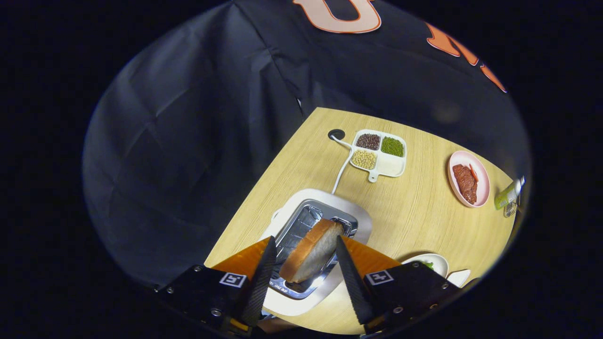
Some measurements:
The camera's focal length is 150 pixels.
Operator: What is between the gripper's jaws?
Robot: A slice of bread
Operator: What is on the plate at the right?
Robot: Reddish-brown food, possibly meat
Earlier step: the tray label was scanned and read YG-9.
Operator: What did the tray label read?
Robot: The tray label read YG-9.
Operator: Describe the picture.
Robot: A gripper with black and orange jaws is at a slice of bread over a white toaster on a light wooden table, with a divided tray and dishes of food nearby and dark fabric behind.
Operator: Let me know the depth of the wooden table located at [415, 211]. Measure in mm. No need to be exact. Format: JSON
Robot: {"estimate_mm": 291}
